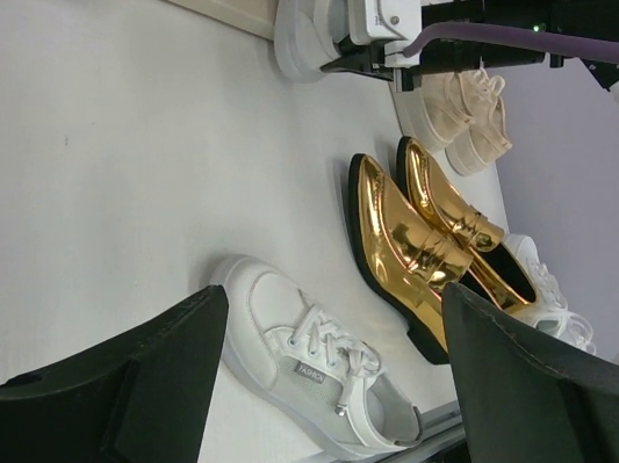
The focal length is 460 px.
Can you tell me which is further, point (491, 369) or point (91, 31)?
point (91, 31)

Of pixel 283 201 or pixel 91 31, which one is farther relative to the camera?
pixel 283 201

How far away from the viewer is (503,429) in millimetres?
92

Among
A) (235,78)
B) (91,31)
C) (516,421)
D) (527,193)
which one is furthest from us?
(527,193)

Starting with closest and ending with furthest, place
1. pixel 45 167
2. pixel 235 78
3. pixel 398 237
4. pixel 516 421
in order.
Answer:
1. pixel 516 421
2. pixel 45 167
3. pixel 235 78
4. pixel 398 237

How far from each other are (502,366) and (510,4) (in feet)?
1.14

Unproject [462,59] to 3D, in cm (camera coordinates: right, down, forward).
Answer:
(12.7, -14.2, 36.9)

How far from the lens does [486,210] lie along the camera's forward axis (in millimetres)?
784

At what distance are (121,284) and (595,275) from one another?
776 millimetres

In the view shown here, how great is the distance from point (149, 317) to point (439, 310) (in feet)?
1.04

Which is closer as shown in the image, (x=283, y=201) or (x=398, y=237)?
(x=283, y=201)

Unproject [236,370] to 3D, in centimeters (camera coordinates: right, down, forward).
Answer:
(-6.1, 11.7, 38.1)

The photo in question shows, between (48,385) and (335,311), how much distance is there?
0.42 meters

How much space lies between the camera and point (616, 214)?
0.75 meters

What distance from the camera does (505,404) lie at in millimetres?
91

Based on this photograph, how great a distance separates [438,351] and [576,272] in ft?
1.36

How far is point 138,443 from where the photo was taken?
8.6 cm

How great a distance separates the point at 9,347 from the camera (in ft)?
0.95

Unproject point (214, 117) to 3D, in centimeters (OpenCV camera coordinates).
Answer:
(-9.0, -10.8, 43.7)

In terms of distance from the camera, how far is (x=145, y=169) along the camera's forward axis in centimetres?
37.9

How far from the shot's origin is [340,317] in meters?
0.49

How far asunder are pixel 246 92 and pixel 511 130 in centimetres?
64.0

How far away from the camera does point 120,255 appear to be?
0.35 meters
